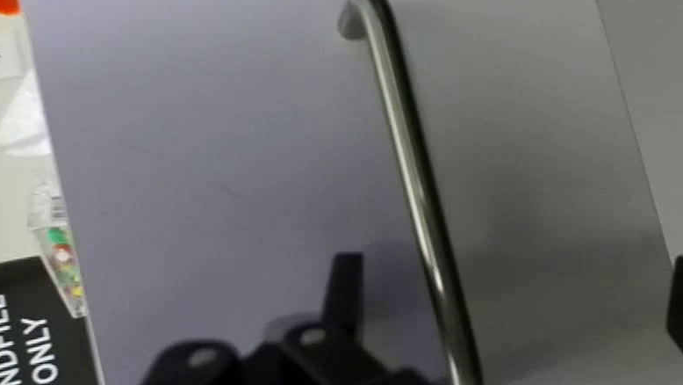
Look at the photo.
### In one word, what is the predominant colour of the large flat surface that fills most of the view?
Grey

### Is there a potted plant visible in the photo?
No, there is no potted plant visible in the photo.

### the depth at the metal handle at pixel 415,166?
14.8 centimeters

### Pick the farther one: the spot at 94,104 or the point at pixel 24,364.
The point at pixel 24,364

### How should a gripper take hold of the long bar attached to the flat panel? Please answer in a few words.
Close the fingers around the bar.

### How far is the spot at 539,316 from me, looking through this camera?
17.7 centimeters

